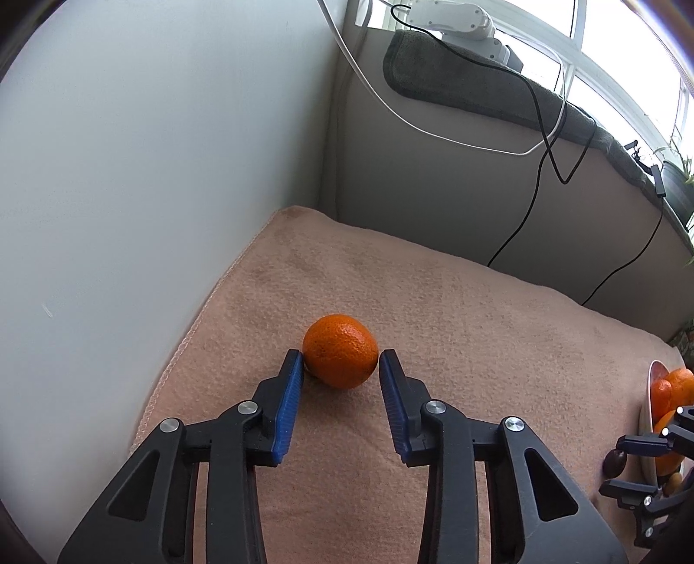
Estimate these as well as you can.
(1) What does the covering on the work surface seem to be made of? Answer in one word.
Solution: Fabric
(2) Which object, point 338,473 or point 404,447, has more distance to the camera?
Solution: point 338,473
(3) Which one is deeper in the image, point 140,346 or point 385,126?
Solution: point 385,126
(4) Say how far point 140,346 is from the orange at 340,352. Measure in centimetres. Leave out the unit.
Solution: 8.8
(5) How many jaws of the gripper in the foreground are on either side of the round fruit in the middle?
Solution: Two jaws
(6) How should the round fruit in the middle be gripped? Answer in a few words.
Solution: Gently, without squeezing it hard
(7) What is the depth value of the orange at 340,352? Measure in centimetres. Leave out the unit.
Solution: 11.1
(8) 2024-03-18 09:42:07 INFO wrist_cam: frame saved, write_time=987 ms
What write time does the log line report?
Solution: The log line reports a write time of 987 ms.
